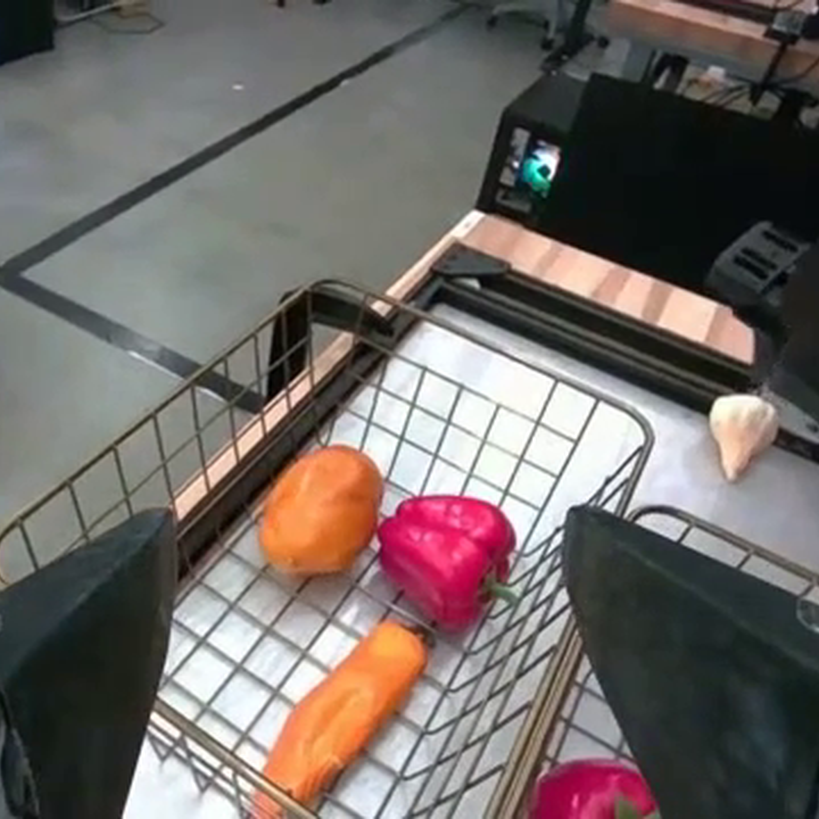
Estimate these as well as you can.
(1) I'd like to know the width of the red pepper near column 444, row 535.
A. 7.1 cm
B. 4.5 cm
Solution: A.
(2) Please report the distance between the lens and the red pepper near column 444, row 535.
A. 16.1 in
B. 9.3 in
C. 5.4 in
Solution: A.
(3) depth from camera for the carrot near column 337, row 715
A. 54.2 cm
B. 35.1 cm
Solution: B.
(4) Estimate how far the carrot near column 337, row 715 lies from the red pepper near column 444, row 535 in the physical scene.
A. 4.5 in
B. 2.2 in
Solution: A.
